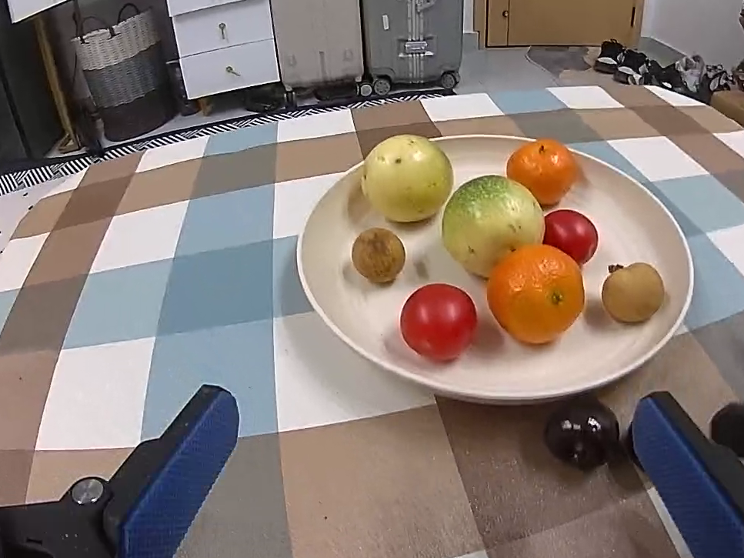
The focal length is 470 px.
Where along the depth axis is the cream plate, counting from the camera?
roughly 26.0 cm
Depth reading at the red tomato near [440, 314]?
roughly 18.9 cm
What's the red tomato near [440, 314]'s width?
roughly 3.1 cm
